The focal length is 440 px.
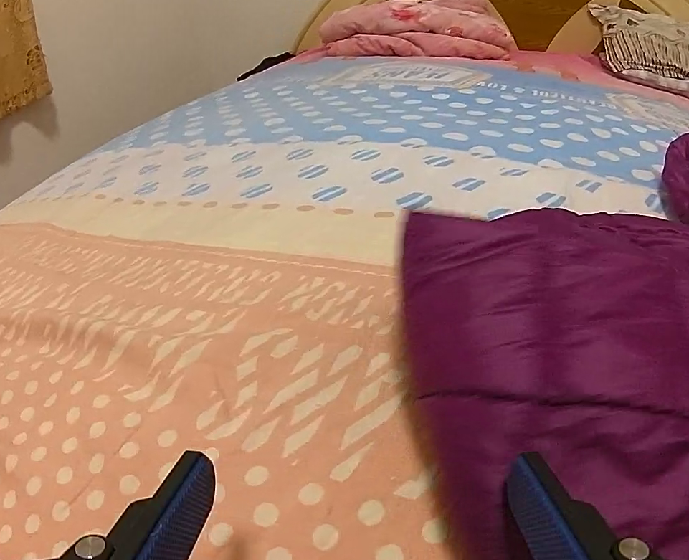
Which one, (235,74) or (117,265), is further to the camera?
(235,74)

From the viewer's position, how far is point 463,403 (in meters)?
0.141

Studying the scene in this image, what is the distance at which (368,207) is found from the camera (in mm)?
342

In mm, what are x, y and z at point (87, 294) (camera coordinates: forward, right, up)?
(283, -187, -5)

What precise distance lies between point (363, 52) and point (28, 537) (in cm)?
131.1

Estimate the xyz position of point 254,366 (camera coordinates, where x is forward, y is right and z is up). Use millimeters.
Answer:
(211, -44, -42)

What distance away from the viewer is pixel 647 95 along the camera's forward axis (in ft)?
2.877

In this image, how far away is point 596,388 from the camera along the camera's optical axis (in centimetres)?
12.9

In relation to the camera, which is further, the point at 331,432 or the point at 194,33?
the point at 194,33

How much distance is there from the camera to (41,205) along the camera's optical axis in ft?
1.544

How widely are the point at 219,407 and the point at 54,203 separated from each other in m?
0.438

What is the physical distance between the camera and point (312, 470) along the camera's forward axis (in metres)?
0.160

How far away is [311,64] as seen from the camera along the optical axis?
3.678 feet

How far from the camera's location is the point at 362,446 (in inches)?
6.62

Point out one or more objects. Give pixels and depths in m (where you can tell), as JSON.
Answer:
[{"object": "folded pink blanket", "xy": [416, 31], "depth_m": 1.134}, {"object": "bed", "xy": [140, 381], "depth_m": 0.208}, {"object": "fringed striped pillow", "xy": [675, 51], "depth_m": 0.997}, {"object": "dotted peach-and-blue bedspread", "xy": [105, 360], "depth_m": 0.222}, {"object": "purple quilted hooded jacket", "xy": [678, 367]}]

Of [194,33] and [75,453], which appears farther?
[194,33]

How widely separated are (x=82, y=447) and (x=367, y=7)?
4.512 ft

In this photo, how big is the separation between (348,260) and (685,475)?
225 mm
